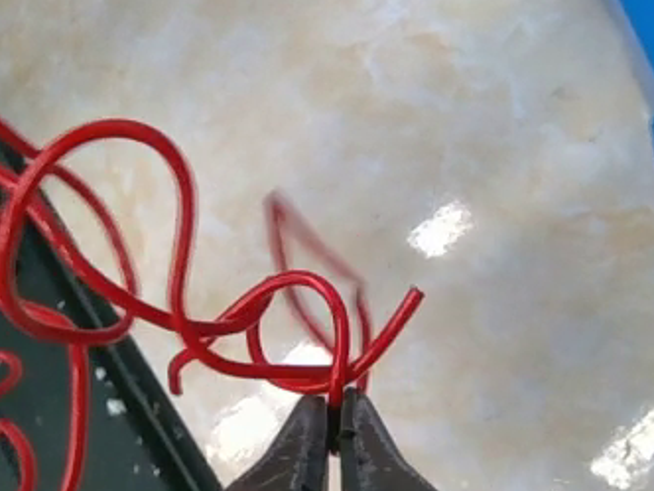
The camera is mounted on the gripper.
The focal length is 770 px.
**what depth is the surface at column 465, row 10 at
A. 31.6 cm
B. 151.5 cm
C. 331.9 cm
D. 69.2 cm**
A. 31.6 cm

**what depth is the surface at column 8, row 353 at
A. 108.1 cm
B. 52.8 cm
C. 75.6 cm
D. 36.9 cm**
D. 36.9 cm

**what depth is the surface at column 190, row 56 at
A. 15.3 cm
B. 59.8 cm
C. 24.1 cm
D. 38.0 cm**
D. 38.0 cm

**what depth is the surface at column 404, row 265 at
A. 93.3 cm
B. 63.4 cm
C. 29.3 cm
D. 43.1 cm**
C. 29.3 cm

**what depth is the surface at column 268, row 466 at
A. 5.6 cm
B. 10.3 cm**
B. 10.3 cm

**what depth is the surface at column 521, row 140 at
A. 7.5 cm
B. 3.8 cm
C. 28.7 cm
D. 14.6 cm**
C. 28.7 cm

